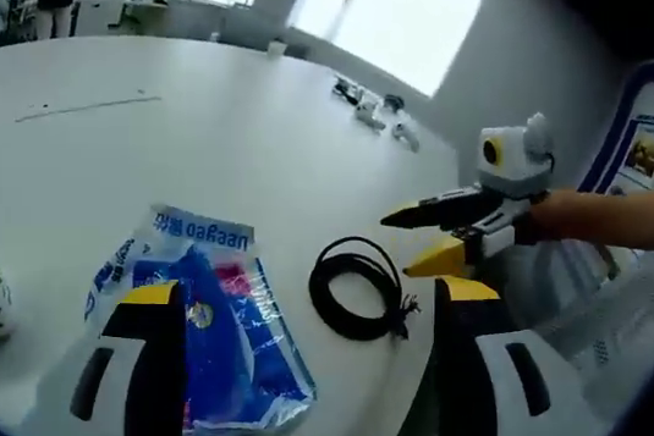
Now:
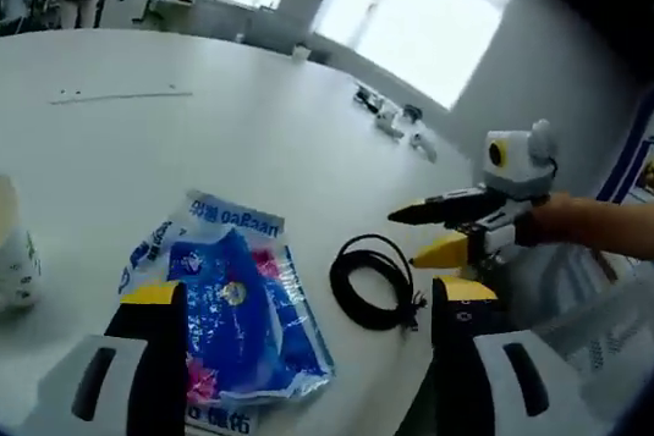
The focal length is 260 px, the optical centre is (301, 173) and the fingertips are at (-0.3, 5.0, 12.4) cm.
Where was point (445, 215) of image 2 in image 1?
[440, 218]
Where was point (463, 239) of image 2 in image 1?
[460, 245]
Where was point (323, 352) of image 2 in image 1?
[302, 372]
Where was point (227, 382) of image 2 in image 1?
[200, 411]
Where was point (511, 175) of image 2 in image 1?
[508, 173]
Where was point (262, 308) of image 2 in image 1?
[231, 331]
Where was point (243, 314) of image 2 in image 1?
[212, 338]
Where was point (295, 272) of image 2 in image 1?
[268, 287]
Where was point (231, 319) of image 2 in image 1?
[199, 343]
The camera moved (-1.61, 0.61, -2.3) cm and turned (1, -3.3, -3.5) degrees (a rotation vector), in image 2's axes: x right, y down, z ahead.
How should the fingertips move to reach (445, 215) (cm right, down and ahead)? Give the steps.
Match in image 1: (440, 218)
Lens distortion: too large to triangulate
Depth by eye ≈ 25.0 cm
Right of the camera ≈ 15.7 cm
Down from the camera ≈ 4.6 cm
From the fingertips = (right, down, depth) - fingertips = (15.7, 4.6, 25.0) - (-0.3, 5.0, 12.4) = (16.0, -0.4, 12.6) cm
If I closed now, would that point be between the fingertips? no
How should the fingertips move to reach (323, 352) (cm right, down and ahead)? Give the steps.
Match in image 1: (302, 372)
Lens distortion: too large to triangulate
Depth by eye ≈ 16.3 cm
Right of the camera ≈ 1.6 cm
Down from the camera ≈ 13.6 cm
From the fingertips = (right, down, depth) - fingertips = (1.6, 13.6, 16.3) - (-0.3, 5.0, 12.4) = (1.9, 8.6, 3.9) cm
If I closed now, would that point be between the fingertips? no
